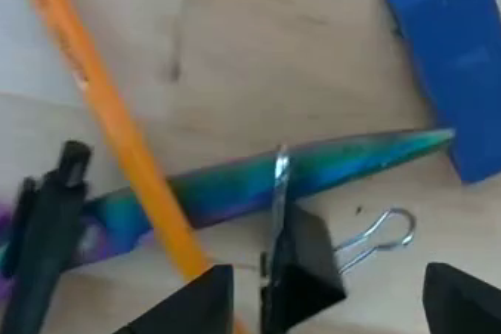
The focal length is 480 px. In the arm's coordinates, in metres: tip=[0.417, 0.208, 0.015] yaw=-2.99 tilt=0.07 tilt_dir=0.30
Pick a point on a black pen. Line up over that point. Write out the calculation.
Black pen: pixel (37, 269)
Going straight down, the gripper lands at: (338, 251)
Error right in the image ≈ -0.072 m
Error up in the image ≈ 0.001 m
Image right, in the arm's axes = (cos(yaw), sin(yaw)) = (cos(-2.99), sin(-2.99)) = (-0.989, -0.151)
Image up, in the arm's axes = (-sin(yaw), cos(yaw)) = (0.151, -0.989)
Move = error right · image right + error up · image up = -0.072 · (-0.989, -0.151) + 0.001 · (0.151, -0.989) = (0.071, 0.010) m
New position = tip + move = (0.417, 0.208) + (0.071, 0.010) = (0.488, 0.218) m
Length of the move = √(0.071² + 0.010²) = 0.072 m
Lined up to begin with (within 0.02 m)? 0.072 ≥ 0.02, so no
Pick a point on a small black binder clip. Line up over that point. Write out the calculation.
Small black binder clip: pixel (299, 277)
Going straight down, the gripper lands at: (338, 251)
Error right in the image ≈ -0.008 m
Error up in the image ≈ 0.008 m (measured in the arm's xy plane; from this camera angle, the point appears below the landing spot)
Image right, in the arm's axes = (cos(yaw), sin(yaw)) = (cos(-2.99), sin(-2.99)) = (-0.989, -0.151)
Image up, in the arm's axes = (-sin(yaw), cos(yaw)) = (0.151, -0.989)
Move = error right · image right + error up · image up = -0.008 · (-0.989, -0.151) + 0.008 · (0.151, -0.989) = (0.009, -0.007) m
New position = tip + move = (0.417, 0.208) + (0.009, -0.007) = (0.426, 0.201) m
Length of the move = √(0.009² + (-0.007)²) = 0.011 m
Lined up to begin with (within 0.02 m)? 0.011 < 0.02, so yes
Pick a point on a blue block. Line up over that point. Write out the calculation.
Blue block: pixel (464, 64)
Going straight down, the gripper lands at: (338, 251)
Error right in the image ≈ 0.026 m
Error up in the image ≈ 0.048 m
Image right, in the arm's axes = (cos(yaw), sin(yaw)) = (cos(-2.99), sin(-2.99)) = (-0.989, -0.151)
Image up, in the arm's axes = (-sin(yaw), cos(yaw)) = (0.151, -0.989)
Move = error right · image right + error up · image up = 0.026 · (-0.989, -0.151) + 0.048 · (0.151, -0.989) = (-0.018, -0.051) m
New position = tip + move = (0.417, 0.208) + (-0.018, -0.051) = (0.399, 0.157) m
Length of the move = √((-0.018)² + (-0.051)²) = 0.054 m
Lined up to begin with (within 0.02 m)? 0.054 ≥ 0.02, so no
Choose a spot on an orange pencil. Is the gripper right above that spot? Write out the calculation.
Orange pencil: pixel (142, 197)
Going straight down, the gripper lands at: (338, 251)
Error right in the image ≈ -0.045 m
Error up in the image ≈ 0.019 m
Image right, in the arm's axes = (cos(yaw), sin(yaw)) = (cos(-2.99), sin(-2.99)) = (-0.989, -0.151)
Image up, in the arm's axes = (-sin(yaw), cos(yaw)) = (0.151, -0.989)
Move = error right · image right + error up · image up = -0.045 · (-0.989, -0.151) + 0.019 · (0.151, -0.989) = (0.047, -0.012) m
New position = tip + move = (0.417, 0.208) + (0.047, -0.012) = (0.464, 0.196) m
Length of the move = √(0.047² + (-0.012)²) = 0.049 m
Lined up (within 0.02 m)? 0.049 ≥ 0.02, so no
